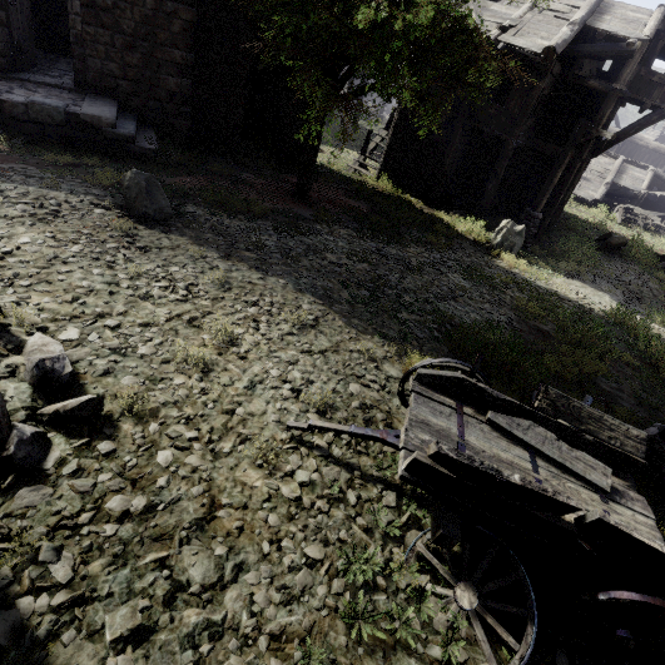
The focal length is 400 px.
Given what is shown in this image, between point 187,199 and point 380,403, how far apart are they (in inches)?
305

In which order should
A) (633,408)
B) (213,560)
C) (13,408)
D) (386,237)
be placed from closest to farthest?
(213,560) < (13,408) < (633,408) < (386,237)

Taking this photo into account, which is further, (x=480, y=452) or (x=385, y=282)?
(x=385, y=282)

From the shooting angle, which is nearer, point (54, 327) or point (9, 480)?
point (9, 480)

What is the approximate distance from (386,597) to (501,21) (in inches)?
738

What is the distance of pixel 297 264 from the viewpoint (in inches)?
349

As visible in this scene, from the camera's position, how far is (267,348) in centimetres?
606

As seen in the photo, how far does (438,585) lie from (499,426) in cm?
177

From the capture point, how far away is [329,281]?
28.4ft

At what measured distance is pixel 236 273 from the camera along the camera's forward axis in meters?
7.73

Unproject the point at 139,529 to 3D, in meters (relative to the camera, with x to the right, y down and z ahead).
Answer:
(-1.58, 1.61, 3.53)

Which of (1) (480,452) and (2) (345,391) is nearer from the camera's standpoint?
(1) (480,452)

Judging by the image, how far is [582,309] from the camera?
39.4 ft

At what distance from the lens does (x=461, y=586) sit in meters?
3.70

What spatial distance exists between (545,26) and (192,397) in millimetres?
18380

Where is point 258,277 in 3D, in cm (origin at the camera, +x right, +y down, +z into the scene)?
(-142, -110, 786)

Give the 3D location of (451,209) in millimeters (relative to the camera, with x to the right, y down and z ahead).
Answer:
(5625, -5804, 18194)

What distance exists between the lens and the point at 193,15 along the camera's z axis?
12059 mm

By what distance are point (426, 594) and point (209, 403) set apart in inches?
117

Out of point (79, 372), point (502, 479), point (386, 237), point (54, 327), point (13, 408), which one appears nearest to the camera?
point (502, 479)

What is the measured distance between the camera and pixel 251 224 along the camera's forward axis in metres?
10.1

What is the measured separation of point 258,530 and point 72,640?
1394 millimetres

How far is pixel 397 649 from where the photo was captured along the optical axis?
3.34 metres
